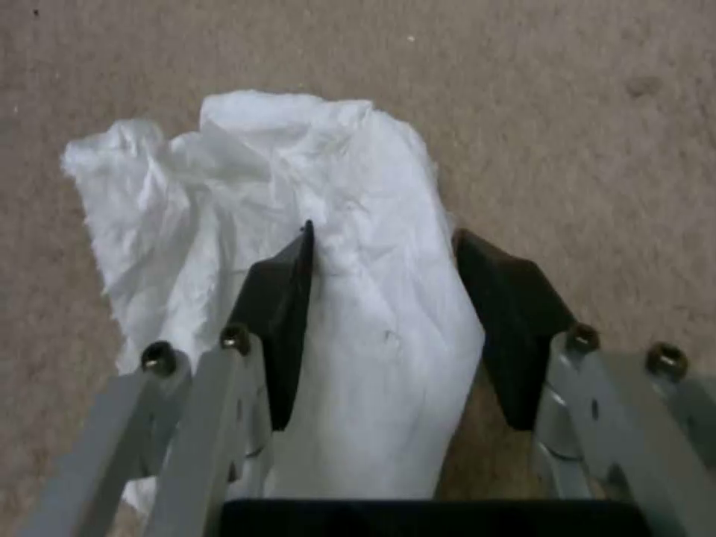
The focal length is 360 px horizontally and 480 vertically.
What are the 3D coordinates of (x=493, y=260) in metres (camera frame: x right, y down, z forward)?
(0.043, -0.002, 0.117)

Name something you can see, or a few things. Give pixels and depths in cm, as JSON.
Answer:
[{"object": "tissue", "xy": [262, 156], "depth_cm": 14.9}]

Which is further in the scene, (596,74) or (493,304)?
(596,74)

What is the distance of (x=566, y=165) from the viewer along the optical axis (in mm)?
160

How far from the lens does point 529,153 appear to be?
6.39 inches

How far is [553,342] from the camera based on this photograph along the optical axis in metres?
0.089

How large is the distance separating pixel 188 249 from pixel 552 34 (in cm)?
17.6

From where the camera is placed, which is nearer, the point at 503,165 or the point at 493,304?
the point at 493,304

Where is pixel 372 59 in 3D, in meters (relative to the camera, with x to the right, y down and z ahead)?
(0.007, -0.076, 0.175)

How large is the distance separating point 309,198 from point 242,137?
34 mm

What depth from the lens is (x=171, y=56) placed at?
18.2 centimetres

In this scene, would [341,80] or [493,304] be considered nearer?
[493,304]

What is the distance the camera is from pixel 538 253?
0.154m

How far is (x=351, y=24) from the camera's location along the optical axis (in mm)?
177

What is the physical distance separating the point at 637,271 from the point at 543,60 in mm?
81

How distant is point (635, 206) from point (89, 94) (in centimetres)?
25.8

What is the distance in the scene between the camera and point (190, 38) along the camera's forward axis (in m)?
0.181

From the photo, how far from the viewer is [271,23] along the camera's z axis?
18.1 centimetres
